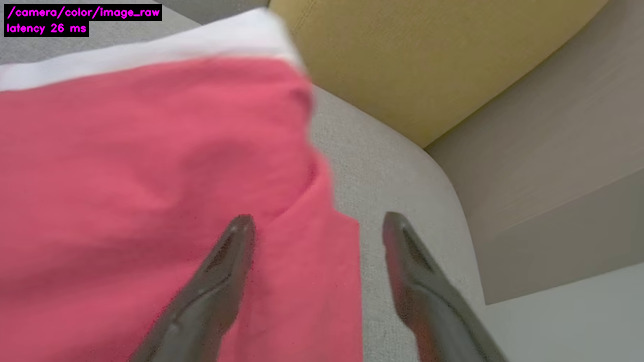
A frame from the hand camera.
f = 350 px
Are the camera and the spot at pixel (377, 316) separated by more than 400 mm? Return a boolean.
False
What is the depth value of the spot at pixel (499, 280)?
It's 495 mm away.
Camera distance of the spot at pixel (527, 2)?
377 mm from the camera.
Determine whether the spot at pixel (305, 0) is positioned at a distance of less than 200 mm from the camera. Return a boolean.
False
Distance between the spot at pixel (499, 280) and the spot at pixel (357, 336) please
Close to 353 mm.
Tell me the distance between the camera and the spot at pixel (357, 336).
The camera is 228 mm from the spot at pixel (357, 336).
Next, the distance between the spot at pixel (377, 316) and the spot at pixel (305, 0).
Somewhere around 347 mm.
